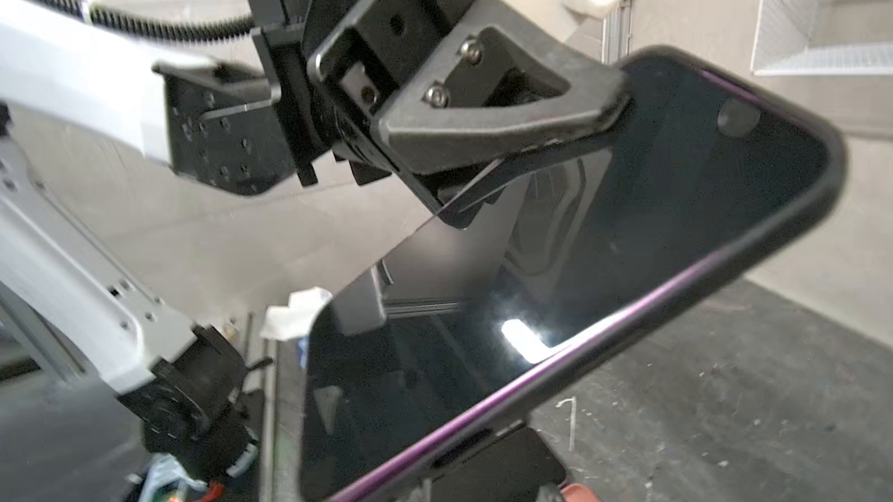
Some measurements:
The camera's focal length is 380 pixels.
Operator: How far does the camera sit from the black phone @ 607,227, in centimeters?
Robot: 9.4 centimeters from the camera.
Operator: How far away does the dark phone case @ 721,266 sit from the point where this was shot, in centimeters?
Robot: About 7.4 centimeters.
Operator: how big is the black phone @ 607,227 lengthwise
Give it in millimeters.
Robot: Somewhere around 152 millimeters.
